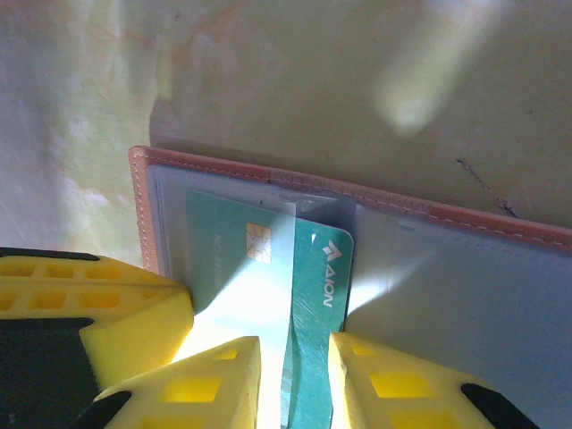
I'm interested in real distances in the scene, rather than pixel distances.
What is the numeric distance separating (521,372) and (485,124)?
2.12 inches

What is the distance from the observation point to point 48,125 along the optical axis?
16.0 cm

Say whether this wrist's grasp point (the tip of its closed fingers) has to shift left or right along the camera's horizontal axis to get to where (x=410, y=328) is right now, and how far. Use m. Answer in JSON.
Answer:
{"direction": "right", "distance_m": 0.028}

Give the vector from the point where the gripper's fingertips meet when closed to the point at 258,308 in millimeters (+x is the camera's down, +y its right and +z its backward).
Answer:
(-8, -11, -12)

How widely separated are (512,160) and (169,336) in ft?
0.339

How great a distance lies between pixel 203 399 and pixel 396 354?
0.042m

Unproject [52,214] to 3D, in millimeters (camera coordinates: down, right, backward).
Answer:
(-1, -127, -186)

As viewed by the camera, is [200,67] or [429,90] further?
[200,67]

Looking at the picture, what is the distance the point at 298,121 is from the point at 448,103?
0.118 feet

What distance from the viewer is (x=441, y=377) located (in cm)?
6.6

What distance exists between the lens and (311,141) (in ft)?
0.294

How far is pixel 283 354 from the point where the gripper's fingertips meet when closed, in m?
0.015

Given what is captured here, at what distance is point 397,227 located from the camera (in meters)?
0.080

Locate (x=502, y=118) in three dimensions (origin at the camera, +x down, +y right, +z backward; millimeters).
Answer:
(-19, 41, -66)

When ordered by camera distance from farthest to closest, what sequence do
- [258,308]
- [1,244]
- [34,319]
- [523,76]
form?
1. [1,244]
2. [258,308]
3. [34,319]
4. [523,76]

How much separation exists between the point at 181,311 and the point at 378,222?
0.072 metres

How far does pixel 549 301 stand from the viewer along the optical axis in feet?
0.225

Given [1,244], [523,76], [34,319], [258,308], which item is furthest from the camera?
[1,244]

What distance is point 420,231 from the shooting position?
78mm

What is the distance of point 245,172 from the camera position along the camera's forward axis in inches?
4.04

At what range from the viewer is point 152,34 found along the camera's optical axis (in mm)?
109

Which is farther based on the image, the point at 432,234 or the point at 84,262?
the point at 84,262

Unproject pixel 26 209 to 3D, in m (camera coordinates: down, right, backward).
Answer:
(-0.003, -0.154, -0.202)

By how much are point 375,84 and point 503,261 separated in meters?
0.046

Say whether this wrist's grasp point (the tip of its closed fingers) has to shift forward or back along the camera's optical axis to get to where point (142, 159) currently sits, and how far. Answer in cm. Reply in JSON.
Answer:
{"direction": "forward", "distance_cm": 2.9}

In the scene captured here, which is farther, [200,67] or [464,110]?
[200,67]

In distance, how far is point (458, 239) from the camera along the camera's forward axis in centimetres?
7.4
